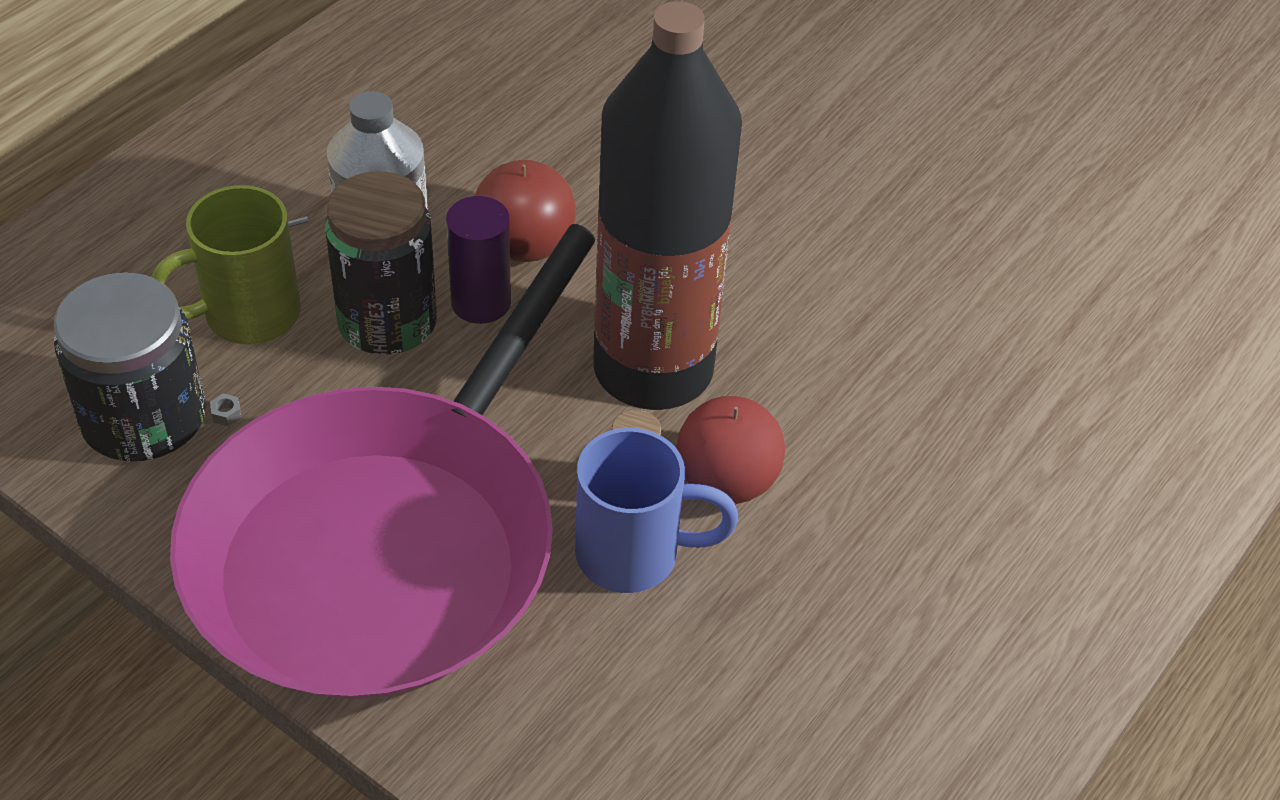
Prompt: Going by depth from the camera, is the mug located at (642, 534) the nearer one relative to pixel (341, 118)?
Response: yes

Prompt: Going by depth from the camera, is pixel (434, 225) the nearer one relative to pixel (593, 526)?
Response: no

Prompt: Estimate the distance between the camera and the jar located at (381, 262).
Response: 1.20 m

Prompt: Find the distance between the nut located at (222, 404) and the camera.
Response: 1.24 m

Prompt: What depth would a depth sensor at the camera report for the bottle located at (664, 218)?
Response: 1.12 m

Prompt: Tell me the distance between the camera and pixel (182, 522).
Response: 1.13 m

